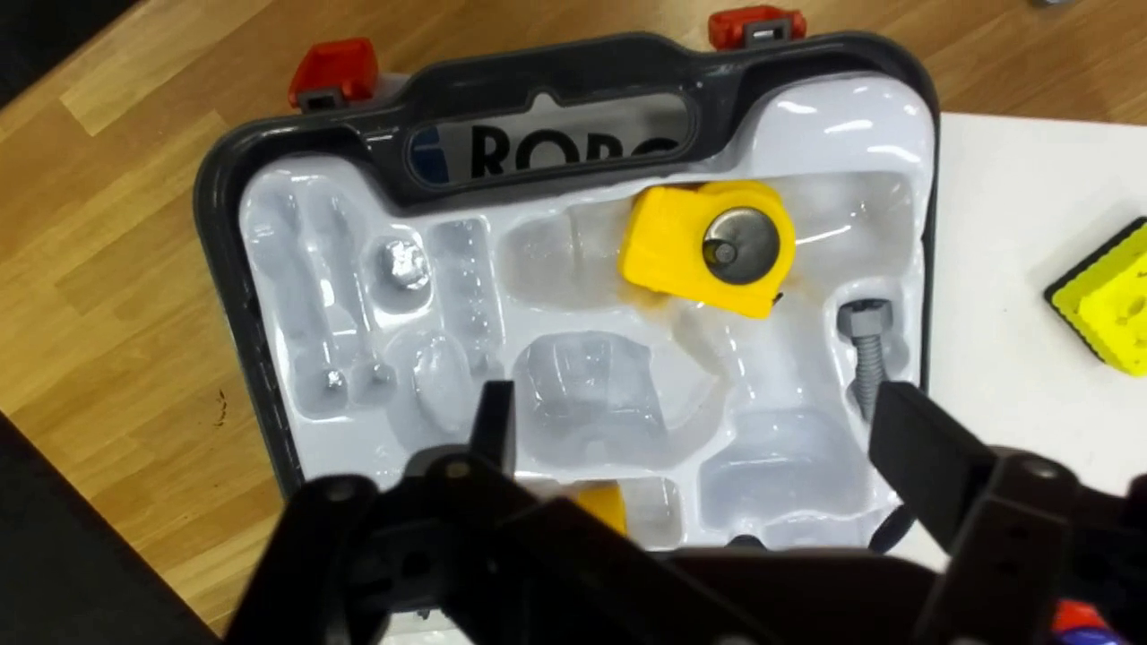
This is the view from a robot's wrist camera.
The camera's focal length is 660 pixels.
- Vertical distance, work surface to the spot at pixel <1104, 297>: 134 mm.
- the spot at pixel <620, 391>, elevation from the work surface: 124 mm.
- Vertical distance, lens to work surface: 409 mm.
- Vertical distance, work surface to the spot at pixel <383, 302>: 150 mm.
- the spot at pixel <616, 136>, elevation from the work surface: 112 mm.
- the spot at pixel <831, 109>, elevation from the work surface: 162 mm.
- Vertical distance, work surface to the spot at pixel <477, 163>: 112 mm.
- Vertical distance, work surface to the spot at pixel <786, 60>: 150 mm.
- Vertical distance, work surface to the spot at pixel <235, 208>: 148 mm.
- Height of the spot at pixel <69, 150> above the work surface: 0 mm.
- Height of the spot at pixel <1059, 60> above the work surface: 0 mm.
